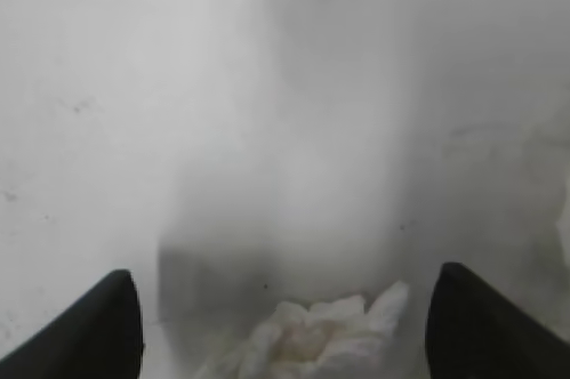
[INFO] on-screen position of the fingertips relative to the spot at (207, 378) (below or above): Above
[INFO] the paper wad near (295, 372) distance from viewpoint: 5.0 in
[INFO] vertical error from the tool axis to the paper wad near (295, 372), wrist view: Down by 0.6 in
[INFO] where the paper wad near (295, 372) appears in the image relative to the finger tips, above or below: Below
